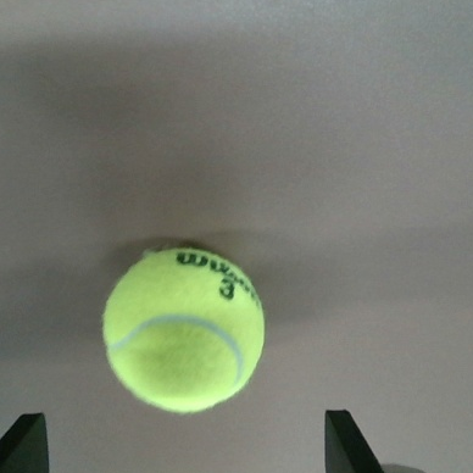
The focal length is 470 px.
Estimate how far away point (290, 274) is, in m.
0.230
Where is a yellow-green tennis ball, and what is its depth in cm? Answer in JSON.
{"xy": [183, 316], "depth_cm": 17.9}
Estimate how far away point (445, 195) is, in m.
0.214
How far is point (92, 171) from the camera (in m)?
0.205
